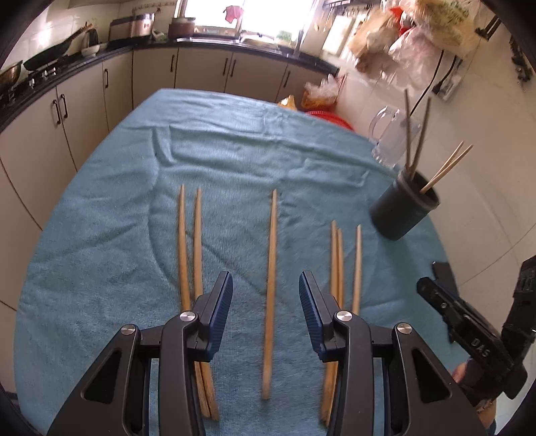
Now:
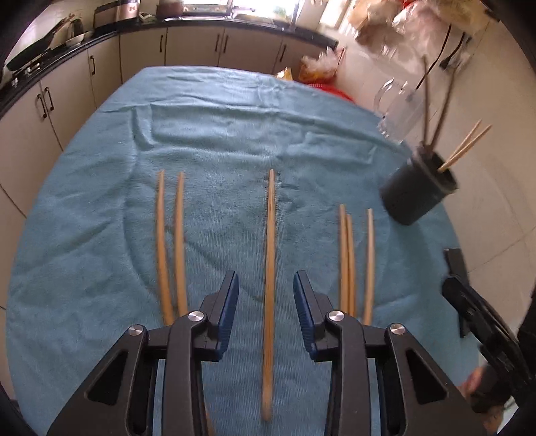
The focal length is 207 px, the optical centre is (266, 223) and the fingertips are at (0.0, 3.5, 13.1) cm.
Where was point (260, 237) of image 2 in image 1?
[264, 245]
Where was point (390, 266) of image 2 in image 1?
[377, 275]
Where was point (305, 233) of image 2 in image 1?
[302, 243]
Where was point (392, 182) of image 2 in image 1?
[380, 202]
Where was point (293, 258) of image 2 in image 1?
[290, 263]
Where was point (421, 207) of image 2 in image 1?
[406, 223]
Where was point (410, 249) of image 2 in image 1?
[398, 261]
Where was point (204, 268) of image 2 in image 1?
[217, 266]
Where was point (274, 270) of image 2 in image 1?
[274, 271]
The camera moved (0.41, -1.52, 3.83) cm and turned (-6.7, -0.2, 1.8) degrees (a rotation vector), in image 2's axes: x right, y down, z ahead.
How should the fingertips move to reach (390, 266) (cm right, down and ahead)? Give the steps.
Same point in image 1: (377, 275)
Lens distortion: noticeable, but triangulation still works here
With the camera's turn undone = (377, 275) rotated by (6.7, 0.2, -1.8) degrees = (377, 247)
Parallax in y = 247 - 266 = -19 px
Pixels from centre = 247 - 223 = 24 px
Depth = (focal length * move down - pixels from centre * move ahead) / parallax = (207 * (-1.52) - 24 * 3.83) / (-19) = (-314.64 - 91.92) / (-19) = -406.56 / (-19) = 21.4 cm
Right of the camera ≈ 15.0 cm
Down from the camera ≈ 5.2 cm
Offset = (right, down, depth) - fingertips = (15.0, 5.2, 21.4) - (0.0, 3.5, 13.1) = (15.0, 1.7, 8.3) cm
Is that point where the fingertips would close? no
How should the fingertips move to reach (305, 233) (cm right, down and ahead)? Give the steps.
Same point in image 1: (302, 243)
Lens distortion: small
With the camera's turn undone = (302, 243) rotated by (6.7, 0.2, -1.8) degrees = (303, 218)
Parallax in y = 218 - 233 = -15 px
Pixels from centre = 218 - 223 = -5 px
Depth = (focal length * move down - pixels from centre * move ahead) / parallax = (207 * (-1.52) - (-5) * 3.83) / (-15) = (-314.64 - (-19.15)) / (-15) = -295.49 / (-15) = 19.7 cm
Right of the camera = (x - centre x) * depth / focal length = (305 - 266) * 19.7 / 207 = 3.7 cm
Down from the camera = (y - centre y) * depth / focal length = (233 - 223) * 19.7 / 207 = 1.0 cm
Offset = (right, down, depth) - fingertips = (3.7, 1.0, 19.7) - (0.0, 3.5, 13.1) = (3.7, -2.5, 6.6) cm
Is that point where the fingertips would close? no
